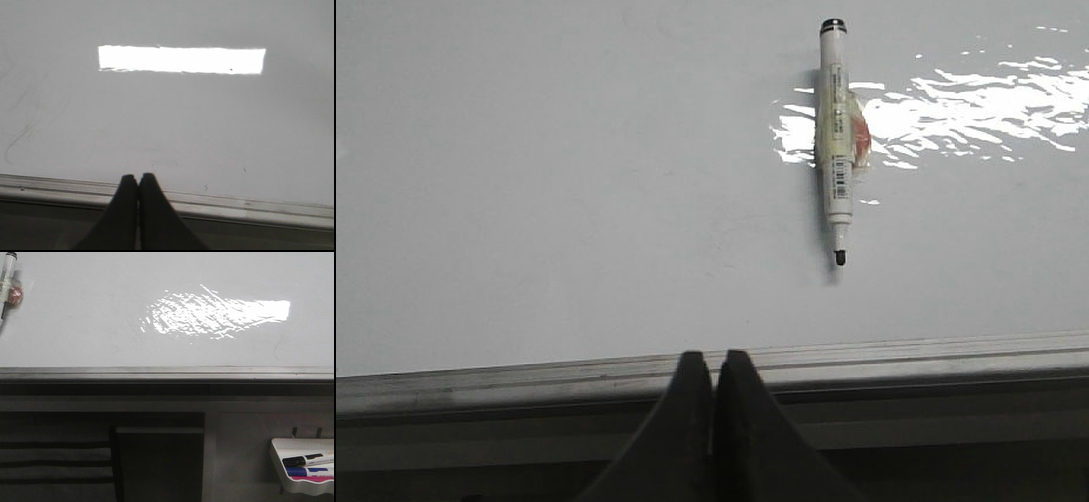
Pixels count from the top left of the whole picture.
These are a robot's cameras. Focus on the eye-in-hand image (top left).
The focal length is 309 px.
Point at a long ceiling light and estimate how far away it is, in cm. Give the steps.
Position in the image: (181, 59)
Edges: (98, 58), (263, 62)
Size in the image = √((263 - 98)² + (62 - 58)²) = 165 px
Real size ≈ 16.3 cm
Depth = focal length · real size / size in the image = 309 · 16.3 / 165 = 30.5 cm
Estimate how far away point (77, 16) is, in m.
0.331
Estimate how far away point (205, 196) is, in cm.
26.9
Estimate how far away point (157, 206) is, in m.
0.090
